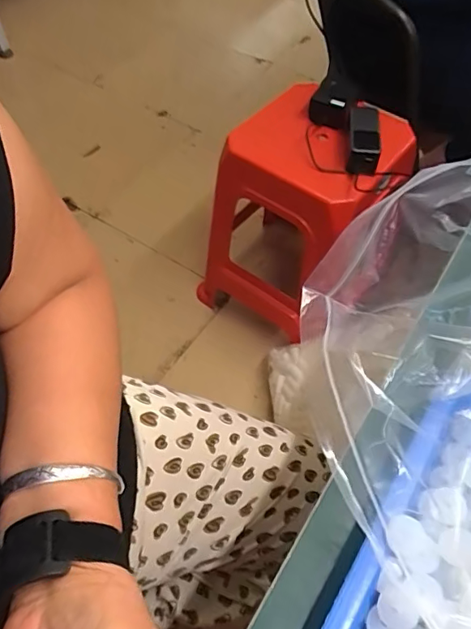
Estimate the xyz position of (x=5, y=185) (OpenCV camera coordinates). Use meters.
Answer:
(-0.117, -0.066, 0.252)

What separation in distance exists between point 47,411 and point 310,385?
74.5 cm

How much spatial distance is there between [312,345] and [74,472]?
0.812m

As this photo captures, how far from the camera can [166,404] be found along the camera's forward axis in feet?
1.797

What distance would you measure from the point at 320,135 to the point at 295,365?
0.477m

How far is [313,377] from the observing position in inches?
38.69

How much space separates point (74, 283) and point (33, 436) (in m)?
0.104

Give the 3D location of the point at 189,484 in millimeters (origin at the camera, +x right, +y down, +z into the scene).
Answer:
(-48, 176, 508)

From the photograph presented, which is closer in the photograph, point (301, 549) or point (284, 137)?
point (301, 549)

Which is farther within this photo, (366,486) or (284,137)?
(284,137)

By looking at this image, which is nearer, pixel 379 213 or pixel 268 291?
pixel 379 213

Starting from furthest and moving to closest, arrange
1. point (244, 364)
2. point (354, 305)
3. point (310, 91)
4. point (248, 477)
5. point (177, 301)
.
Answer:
point (177, 301), point (244, 364), point (310, 91), point (248, 477), point (354, 305)

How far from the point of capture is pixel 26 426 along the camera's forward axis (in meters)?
0.280

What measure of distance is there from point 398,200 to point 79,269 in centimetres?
21.1

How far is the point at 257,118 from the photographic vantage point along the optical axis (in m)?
1.048

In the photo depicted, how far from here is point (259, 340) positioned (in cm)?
128.3

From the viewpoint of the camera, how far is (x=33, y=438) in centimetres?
27.7

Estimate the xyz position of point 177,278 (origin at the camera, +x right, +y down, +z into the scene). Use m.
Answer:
(-0.167, -0.102, 1.407)

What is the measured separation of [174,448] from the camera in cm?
51.4

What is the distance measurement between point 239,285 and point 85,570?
3.211 feet

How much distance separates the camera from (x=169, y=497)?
0.494 m

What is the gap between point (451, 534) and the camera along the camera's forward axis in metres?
0.282

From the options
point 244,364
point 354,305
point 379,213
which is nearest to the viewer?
point 379,213
